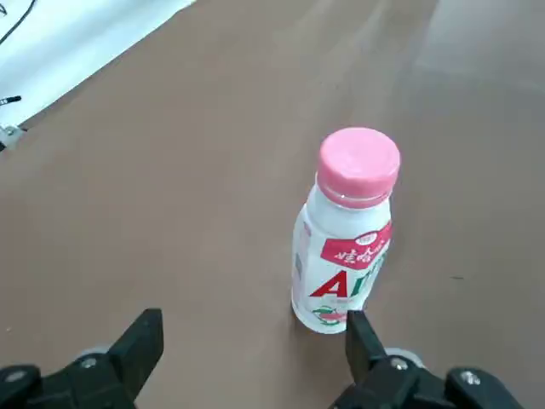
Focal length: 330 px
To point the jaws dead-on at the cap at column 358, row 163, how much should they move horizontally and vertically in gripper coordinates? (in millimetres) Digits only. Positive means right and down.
48, -72
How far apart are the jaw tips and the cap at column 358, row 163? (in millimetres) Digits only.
88
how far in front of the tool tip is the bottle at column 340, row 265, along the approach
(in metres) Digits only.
0.05
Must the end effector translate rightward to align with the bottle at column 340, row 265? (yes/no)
Yes
